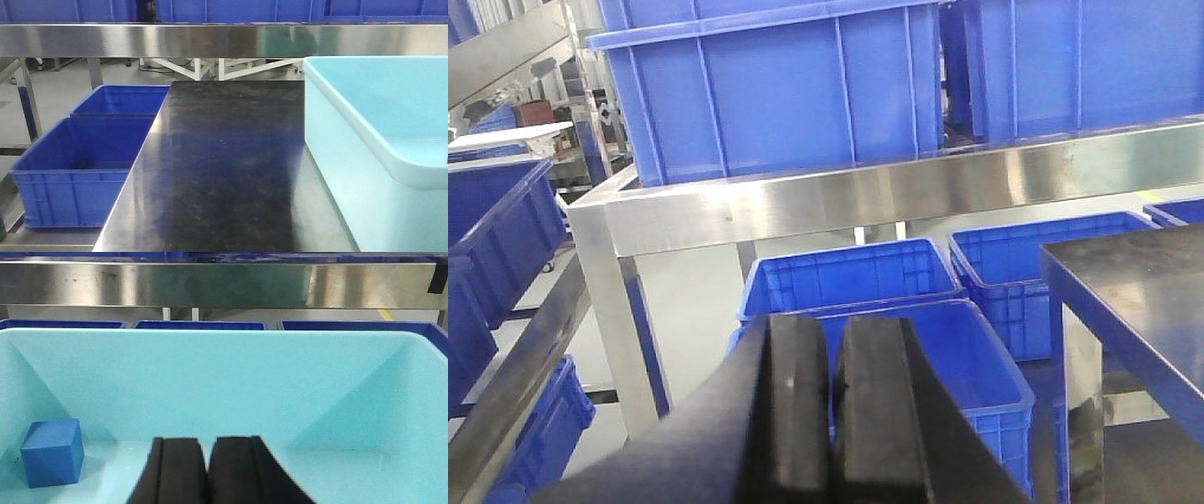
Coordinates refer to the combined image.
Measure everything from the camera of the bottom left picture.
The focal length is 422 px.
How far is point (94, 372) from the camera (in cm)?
33.9
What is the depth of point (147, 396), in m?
0.346
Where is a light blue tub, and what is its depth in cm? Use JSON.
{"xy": [189, 364], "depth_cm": 33.1}
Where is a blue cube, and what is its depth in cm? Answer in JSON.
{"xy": [51, 453], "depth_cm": 30.2}
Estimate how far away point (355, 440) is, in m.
0.344
